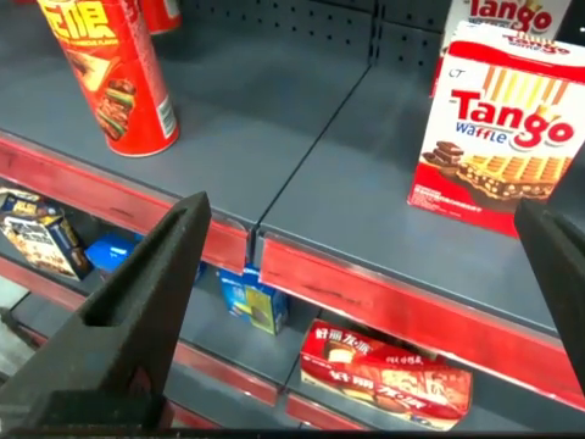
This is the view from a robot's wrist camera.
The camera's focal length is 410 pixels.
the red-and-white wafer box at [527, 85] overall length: 5.7in
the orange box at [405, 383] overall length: 9.4in
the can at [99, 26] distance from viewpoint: 11.2in
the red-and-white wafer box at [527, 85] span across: 3.8in
